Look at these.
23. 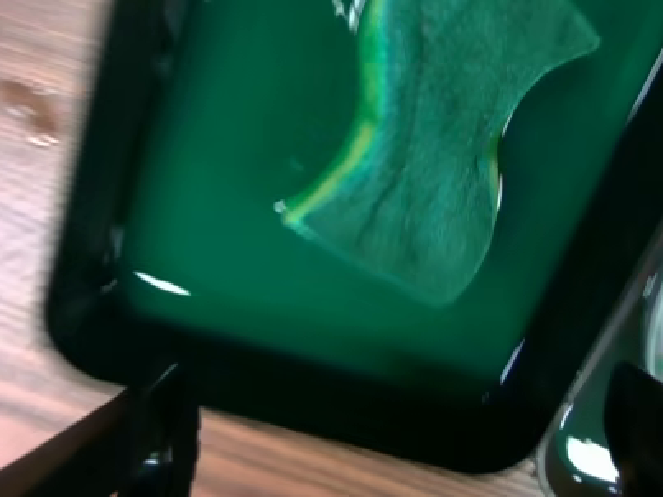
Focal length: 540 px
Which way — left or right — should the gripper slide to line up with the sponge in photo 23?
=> right
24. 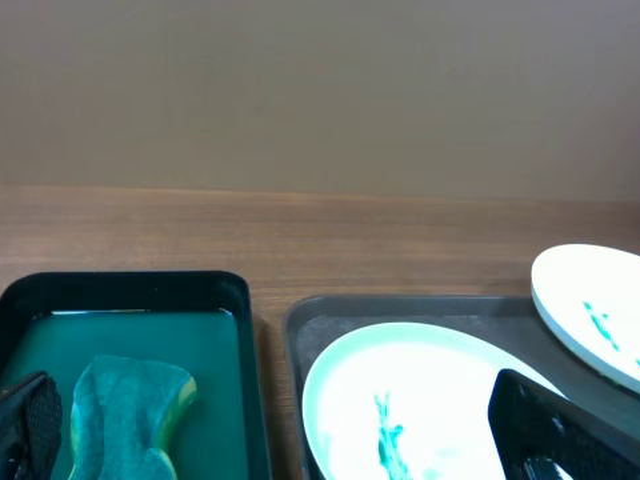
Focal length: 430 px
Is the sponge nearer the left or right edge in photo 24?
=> left
